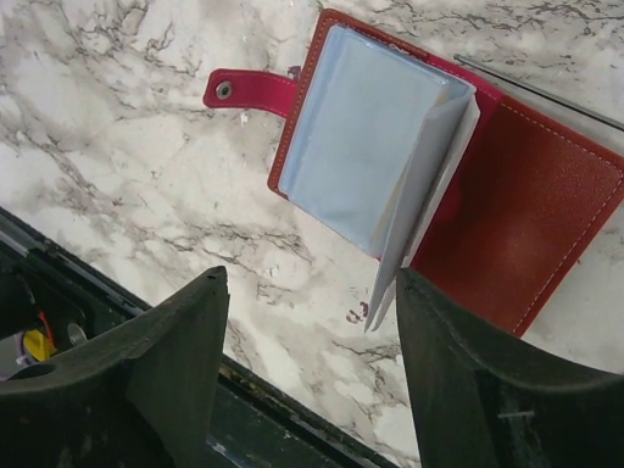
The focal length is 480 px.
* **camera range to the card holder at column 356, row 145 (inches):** 9.1
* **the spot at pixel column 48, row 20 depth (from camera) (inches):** 14.2
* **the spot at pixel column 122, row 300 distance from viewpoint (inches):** 16.4
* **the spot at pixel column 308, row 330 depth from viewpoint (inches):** 11.9
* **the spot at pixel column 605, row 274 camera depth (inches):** 7.7
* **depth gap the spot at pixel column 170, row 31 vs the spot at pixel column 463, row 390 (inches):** 8.6
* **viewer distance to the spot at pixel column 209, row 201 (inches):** 12.6
